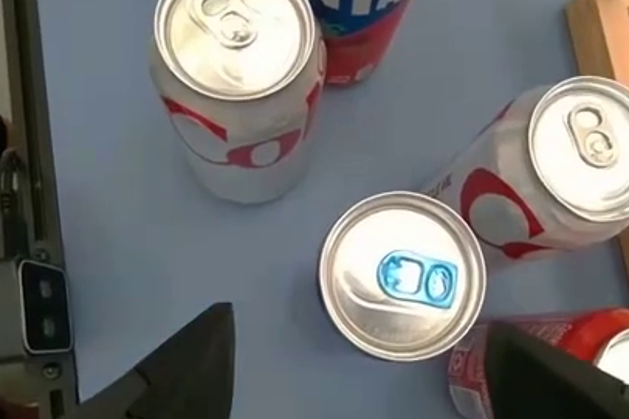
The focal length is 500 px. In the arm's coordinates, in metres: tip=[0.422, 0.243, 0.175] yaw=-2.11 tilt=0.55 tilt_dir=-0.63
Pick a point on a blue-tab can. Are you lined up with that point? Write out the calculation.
Blue-tab can: pixel (400, 277)
Going straight down, the gripper lands at: (355, 345)
Offset right in the picture: about 0.014 m
Offset up in the picture: about 0.021 m
Picture right, in the arm's axes = (cos(yaw), sin(yaw)) = (cos(-2.11), sin(-2.11)) = (-0.513, -0.858)
Picture up, in the arm's axes = (-sin(yaw), cos(yaw)) = (0.858, -0.513)
Move = offset right * picture right + offset up * picture up = 0.014 * (-0.513, -0.858) + 0.021 * (0.858, -0.513) = (0.011, -0.023) m
New position = tip + move = (0.422, 0.243) + (0.011, -0.023) = (0.433, 0.220) m
Length of the move = sqrt(0.011^2 + (-0.023)^2) = 0.025 m
Lined up (within 0.02 m)? 0.025 >= 0.02, so no
